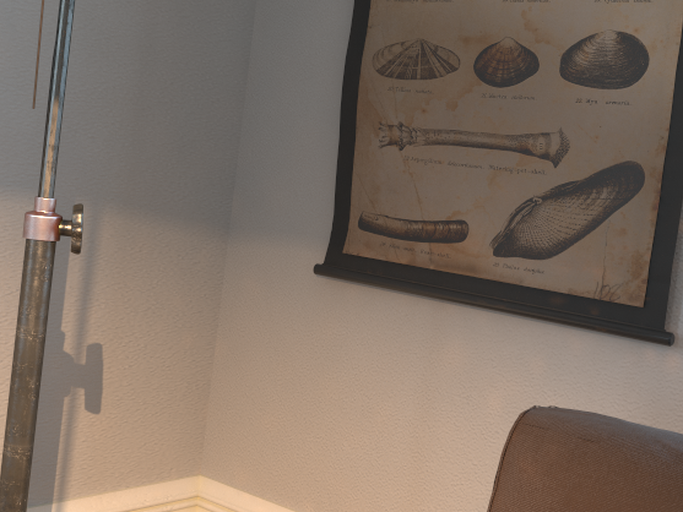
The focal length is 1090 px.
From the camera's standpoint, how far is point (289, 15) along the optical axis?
94.8 inches

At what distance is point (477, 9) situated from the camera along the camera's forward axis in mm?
2050

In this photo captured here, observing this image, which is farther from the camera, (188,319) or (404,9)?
(188,319)

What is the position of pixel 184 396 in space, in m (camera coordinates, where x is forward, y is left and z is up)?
(2.48, 0.35, -0.32)

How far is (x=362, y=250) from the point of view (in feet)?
7.30

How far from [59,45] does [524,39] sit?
105 centimetres

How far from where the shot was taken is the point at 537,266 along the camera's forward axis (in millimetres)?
1966

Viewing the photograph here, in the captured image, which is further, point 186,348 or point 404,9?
point 186,348

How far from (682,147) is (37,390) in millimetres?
1130

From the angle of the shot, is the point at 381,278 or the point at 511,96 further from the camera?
the point at 381,278

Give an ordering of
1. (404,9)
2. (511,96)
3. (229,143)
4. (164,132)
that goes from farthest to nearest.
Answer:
(229,143)
(164,132)
(404,9)
(511,96)

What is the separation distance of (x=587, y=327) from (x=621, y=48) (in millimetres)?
489

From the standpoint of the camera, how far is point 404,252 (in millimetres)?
2160

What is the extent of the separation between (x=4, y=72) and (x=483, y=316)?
1002mm

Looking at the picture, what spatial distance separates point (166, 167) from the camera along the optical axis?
7.68 ft

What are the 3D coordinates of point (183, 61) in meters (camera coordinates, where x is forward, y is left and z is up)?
(2.33, 0.34, 0.42)

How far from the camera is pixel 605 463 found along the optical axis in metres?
1.28

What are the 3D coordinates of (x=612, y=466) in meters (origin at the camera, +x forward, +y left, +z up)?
(1.27, -0.32, -0.25)

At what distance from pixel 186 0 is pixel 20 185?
55 centimetres

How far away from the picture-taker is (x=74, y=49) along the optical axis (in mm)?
2116

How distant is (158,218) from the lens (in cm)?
235

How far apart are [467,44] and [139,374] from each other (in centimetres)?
99

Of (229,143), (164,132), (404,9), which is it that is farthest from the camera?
(229,143)
